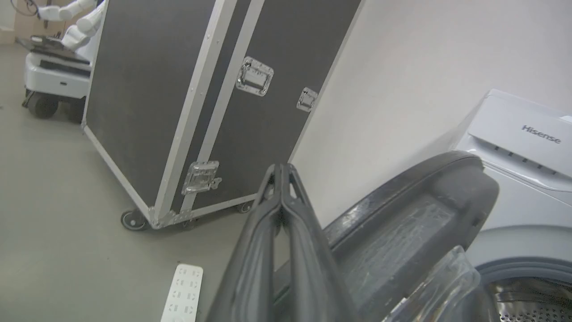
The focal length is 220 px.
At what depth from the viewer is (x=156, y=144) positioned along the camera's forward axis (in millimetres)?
759

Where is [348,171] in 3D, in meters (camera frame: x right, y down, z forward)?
(0.327, 0.078, 1.111)

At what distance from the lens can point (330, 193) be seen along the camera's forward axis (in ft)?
3.843

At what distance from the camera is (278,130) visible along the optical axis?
1041 millimetres

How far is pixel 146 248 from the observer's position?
0.872 m

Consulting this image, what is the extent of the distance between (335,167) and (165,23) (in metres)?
0.953

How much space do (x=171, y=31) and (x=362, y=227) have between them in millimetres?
856

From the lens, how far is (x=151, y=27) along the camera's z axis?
0.783 meters

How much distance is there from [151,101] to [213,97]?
0.267 m

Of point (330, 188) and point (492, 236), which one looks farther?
point (330, 188)

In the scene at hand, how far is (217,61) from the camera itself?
66.0 centimetres

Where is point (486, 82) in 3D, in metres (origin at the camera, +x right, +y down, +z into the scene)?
(0.775, -0.284, 0.796)

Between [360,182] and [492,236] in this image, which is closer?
[492,236]

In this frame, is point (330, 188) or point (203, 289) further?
point (330, 188)

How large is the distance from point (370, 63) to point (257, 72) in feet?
1.977

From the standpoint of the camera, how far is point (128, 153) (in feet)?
2.912

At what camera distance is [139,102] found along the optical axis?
82.8cm

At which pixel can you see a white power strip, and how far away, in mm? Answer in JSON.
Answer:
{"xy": [181, 295], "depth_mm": 718}
